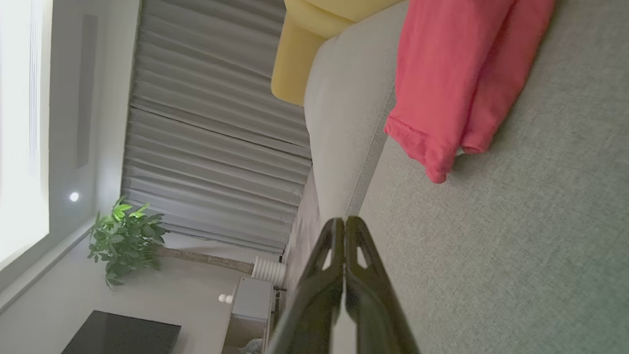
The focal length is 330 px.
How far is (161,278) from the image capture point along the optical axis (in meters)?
3.388

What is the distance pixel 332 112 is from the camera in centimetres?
98.1

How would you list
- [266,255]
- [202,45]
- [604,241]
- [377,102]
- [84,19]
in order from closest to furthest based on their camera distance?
[604,241]
[377,102]
[84,19]
[202,45]
[266,255]

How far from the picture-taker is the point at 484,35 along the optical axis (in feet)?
0.589

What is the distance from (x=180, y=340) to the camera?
2.753 metres

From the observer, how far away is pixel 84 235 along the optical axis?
3.763m

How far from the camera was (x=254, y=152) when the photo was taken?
3.890 m

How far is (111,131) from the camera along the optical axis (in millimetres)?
3714

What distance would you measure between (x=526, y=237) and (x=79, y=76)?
3.942 metres

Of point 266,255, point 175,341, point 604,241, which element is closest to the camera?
point 604,241

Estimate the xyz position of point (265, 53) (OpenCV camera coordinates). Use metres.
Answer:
(-0.501, -1.278, 3.546)

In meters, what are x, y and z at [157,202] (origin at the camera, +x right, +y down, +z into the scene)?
(-1.889, 0.310, 4.070)

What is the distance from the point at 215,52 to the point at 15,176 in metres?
2.112

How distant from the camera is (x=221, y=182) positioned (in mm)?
4007

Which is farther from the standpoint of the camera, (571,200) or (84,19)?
(84,19)

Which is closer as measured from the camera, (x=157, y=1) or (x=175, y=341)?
(x=175, y=341)

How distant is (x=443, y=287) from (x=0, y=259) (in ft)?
12.521

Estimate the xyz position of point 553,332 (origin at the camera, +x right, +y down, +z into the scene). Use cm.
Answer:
(10.0, 6.4, 12.1)

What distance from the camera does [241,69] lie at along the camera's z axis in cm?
359.0

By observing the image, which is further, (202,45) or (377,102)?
(202,45)

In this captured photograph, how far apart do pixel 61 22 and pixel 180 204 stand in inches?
81.83

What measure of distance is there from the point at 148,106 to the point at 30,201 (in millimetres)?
1421

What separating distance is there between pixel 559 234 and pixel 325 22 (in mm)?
1757
